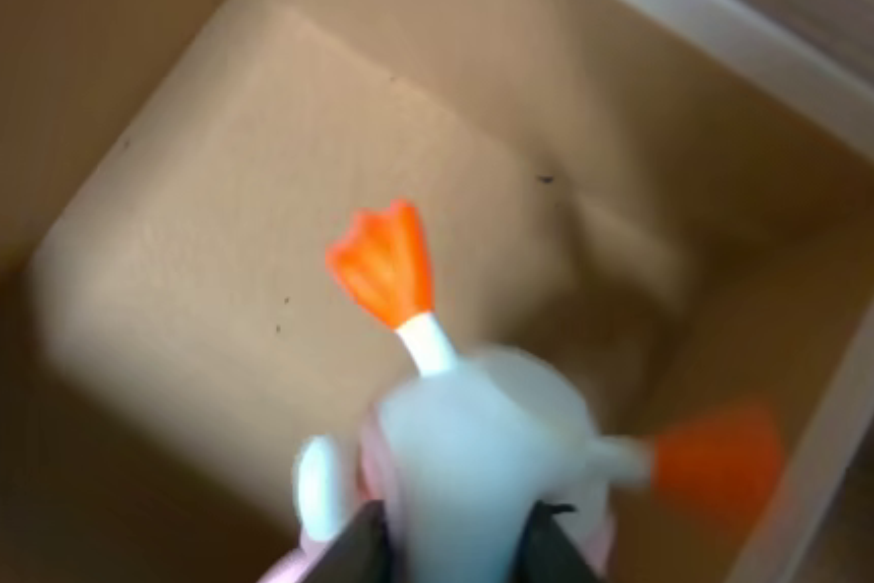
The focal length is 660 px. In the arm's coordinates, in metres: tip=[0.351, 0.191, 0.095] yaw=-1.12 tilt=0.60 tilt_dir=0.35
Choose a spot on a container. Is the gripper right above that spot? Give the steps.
Container: at (74, 397)
Spot straight below the gripper: (448, 552)
Error right in the image ≈ -0.105 m
Error up in the image ≈ 0.025 m
Image right, in the arm's axes = (cos(yaw), sin(yaw)) = (cos(-1.12), sin(-1.12)) = (0.436, -0.900)
Image up, in the arm's axes = (-sin(yaw), cos(yaw)) = (0.900, 0.436)
Move = error right × image right + error up × image up = -0.105 × (0.436, -0.900) + 0.025 × (0.900, 0.436) = (-0.023, 0.105) m
Target = tip + move = (0.351, 0.191) + (-0.023, 0.105) = (0.328, 0.296) m
Distance to move = √((-0.023)² + 0.105²) = 0.107 m
Lined up (within 0.02 m)? 0.107 ≥ 0.02, so no
